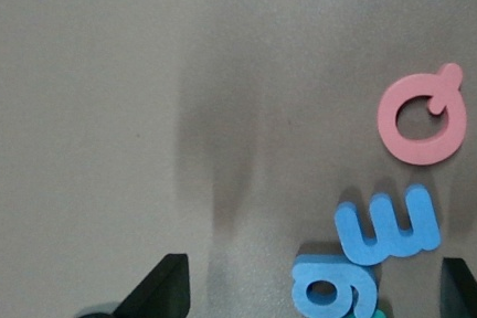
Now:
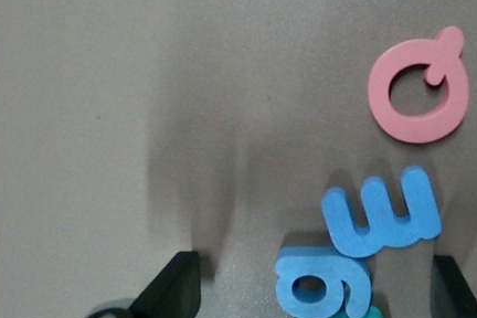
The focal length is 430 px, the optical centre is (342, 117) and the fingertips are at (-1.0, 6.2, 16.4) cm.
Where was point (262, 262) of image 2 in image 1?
[279, 267]
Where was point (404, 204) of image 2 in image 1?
[408, 219]
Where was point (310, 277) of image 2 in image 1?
[322, 282]
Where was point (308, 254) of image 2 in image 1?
[321, 261]
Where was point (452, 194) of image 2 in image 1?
[450, 211]
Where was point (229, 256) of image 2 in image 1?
[249, 262]
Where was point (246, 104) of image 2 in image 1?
[269, 126]
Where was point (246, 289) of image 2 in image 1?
[265, 292]
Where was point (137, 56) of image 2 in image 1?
[174, 83]
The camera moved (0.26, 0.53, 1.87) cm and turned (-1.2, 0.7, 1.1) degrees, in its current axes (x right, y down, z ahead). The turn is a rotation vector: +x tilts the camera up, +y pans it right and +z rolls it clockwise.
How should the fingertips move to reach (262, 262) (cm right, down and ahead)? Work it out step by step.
Match in image 1: (279, 267)
Lens distortion: small
Without the rotation = (279, 267) rotated by (1.2, -0.7, -1.1) degrees = (277, 258)
Disparity in x = 277 − 262 = 15 px
Pixels from centre = 277 − 342 = -65 px
Depth = (focal length × move right − pixels from centre × move ahead) / disparity = (430 × 0.26 − (-65) × 1.87) / 15 = (111.8 − (-121.55)) / 15 = 233.35 / 15 = 15.6 cm
Right of the camera = (x − centre x) × depth / focal length = (262 − 342) × 15.6 / 430 = -2.9 cm
Down from the camera = (y − centre y) × depth / focal length = (262 − 117) × 15.6 / 430 = 5.3 cm
From the fingertips = (right, down, depth) − fingertips = (-2.9, 5.3, 15.6) − (-1.0, 6.2, 16.4) = (-1.9, -0.9, -0.8) cm
Between the fingers? maybe
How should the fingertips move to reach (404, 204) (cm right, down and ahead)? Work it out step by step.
Match in image 1: (408, 219)
Lens distortion: small
Without the rotation = (408, 219) rotated by (1.2, -0.7, -1.1) degrees = (404, 208)
Disparity in y = 208 − 204 = 4 px, too small to triangulate
Depth ≈ 14.7 cm
Right of the camera = (x − centre x) × depth / focal length = (404 − 342) × 14.7 / 430 = 2.1 cm
Down from the camera = (y − centre y) × depth / focal length = (204 − 117) × 14.7 / 430 = 3.0 cm
From the fingertips = (right, down, depth) − fingertips = (2.1, 3.0, 14.7) − (-1.0, 6.2, 16.4) = (3.1, -3.2, -1.7) cm
Between the fingers? no
